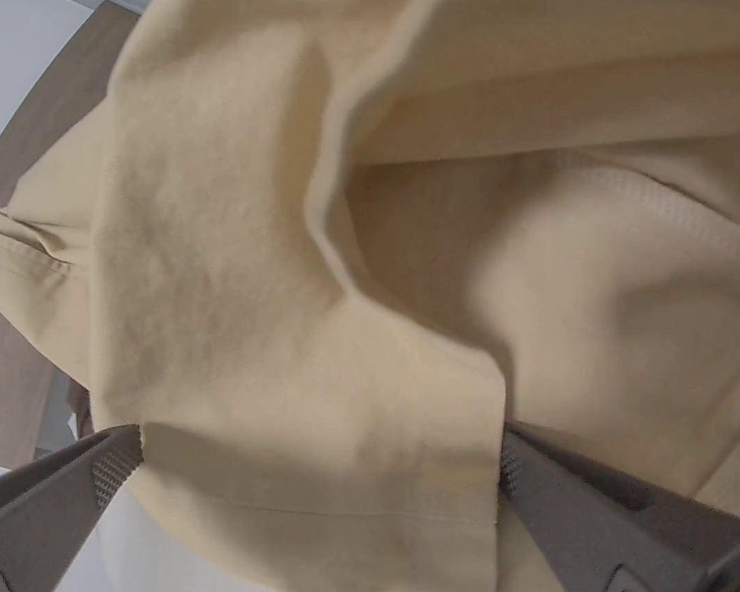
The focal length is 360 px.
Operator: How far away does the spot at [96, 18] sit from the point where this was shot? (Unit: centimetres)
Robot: I'd say 77.1 centimetres.
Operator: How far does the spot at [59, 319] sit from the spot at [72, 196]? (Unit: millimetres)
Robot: Roughly 72 millimetres.
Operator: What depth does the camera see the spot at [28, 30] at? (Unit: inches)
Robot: Looks like 26.0 inches.
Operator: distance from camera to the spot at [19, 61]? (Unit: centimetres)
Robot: Close to 65.5 centimetres.
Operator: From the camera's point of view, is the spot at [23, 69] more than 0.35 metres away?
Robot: Yes.
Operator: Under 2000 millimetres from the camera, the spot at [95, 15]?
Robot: Yes.
